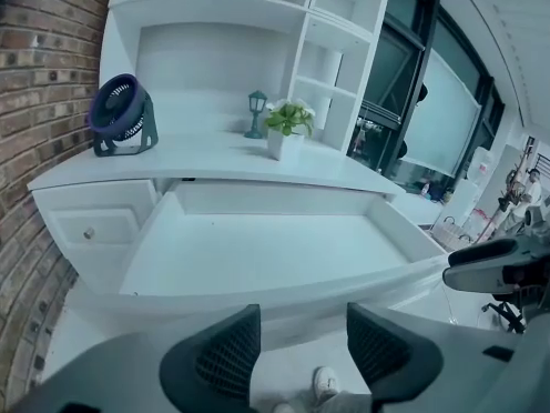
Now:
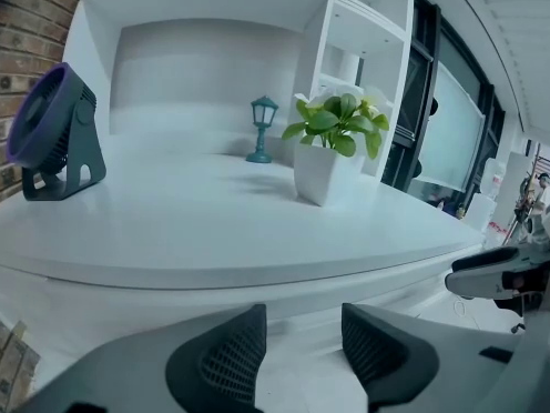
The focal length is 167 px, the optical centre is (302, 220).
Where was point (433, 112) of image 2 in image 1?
[421, 98]
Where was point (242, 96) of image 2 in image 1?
[239, 85]
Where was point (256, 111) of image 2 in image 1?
[251, 101]
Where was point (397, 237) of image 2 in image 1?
[311, 174]
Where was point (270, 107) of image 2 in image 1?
[261, 98]
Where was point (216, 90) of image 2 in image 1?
[221, 80]
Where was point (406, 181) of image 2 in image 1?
[390, 160]
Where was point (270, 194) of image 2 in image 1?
[254, 156]
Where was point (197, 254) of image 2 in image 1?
[223, 169]
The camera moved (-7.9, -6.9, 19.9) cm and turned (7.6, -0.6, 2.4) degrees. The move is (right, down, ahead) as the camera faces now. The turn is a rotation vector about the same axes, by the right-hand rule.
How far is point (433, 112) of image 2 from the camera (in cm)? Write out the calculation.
Same point in image 1: (421, 98)
Lens distortion: too large to triangulate
Depth ≈ 113.5 cm
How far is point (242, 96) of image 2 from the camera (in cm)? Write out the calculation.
Same point in image 1: (239, 85)
Lens distortion: too large to triangulate
Depth ≈ 53.4 cm
